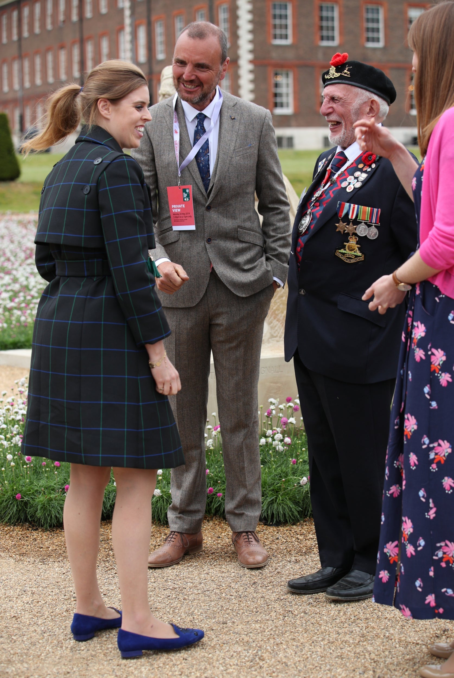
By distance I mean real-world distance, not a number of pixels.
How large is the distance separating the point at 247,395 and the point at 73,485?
2084 mm

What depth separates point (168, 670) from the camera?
17.5 feet

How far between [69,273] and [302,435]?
5.19 meters

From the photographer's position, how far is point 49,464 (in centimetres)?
963

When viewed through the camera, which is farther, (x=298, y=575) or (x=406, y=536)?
(x=298, y=575)

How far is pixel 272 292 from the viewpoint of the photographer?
24.8 ft

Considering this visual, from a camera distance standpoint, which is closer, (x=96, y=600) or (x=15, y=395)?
(x=96, y=600)

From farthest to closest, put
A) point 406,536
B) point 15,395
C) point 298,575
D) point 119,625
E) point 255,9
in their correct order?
1. point 255,9
2. point 15,395
3. point 298,575
4. point 119,625
5. point 406,536

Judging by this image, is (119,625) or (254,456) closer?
(119,625)

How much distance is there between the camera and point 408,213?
19.7 feet

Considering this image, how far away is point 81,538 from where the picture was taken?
5.61 metres

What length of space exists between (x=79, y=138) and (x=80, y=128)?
0.40 meters

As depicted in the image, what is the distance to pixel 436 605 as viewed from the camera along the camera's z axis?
4902 millimetres

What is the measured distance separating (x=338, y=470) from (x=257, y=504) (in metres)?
1.13

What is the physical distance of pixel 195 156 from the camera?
7383 mm

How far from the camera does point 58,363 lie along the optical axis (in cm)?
532

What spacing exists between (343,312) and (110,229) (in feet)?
4.77

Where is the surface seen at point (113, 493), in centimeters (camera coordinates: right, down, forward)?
(-65, 89, 874)

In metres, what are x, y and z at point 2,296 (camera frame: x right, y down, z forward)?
(-3.00, -0.56, 20.22)

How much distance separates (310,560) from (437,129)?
10.6ft

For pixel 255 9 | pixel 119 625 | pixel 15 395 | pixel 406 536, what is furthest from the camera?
pixel 255 9

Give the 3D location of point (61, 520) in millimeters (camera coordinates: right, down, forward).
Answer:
(-933, 1023, 8539)

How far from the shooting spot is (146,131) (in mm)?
7437
